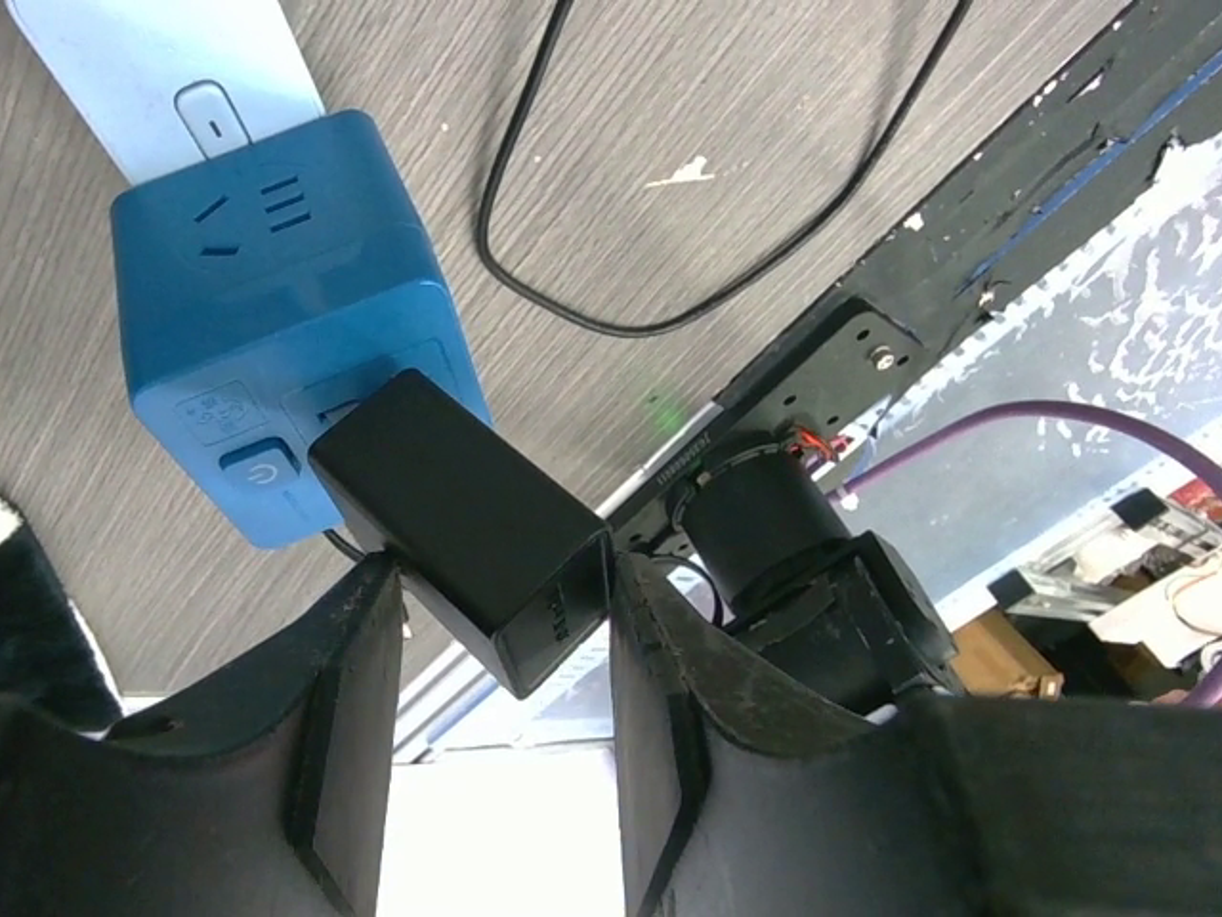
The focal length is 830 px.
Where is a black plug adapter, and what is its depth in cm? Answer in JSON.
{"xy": [497, 545], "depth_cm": 12.7}
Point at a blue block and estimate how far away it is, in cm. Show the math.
Pixel: (283, 295)
Edge pixels: (130, 395), (444, 279)
Size in pixels = sqrt((444 - 130)**2 + (395 - 279)**2) = 335 px
Physical size ~ 5.6 cm
Depth = focal length * physical size / size in pixels = 830 * 5.6 / 335 = 13.9 cm
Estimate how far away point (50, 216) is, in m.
0.196
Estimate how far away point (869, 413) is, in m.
0.395
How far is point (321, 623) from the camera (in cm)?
10.4
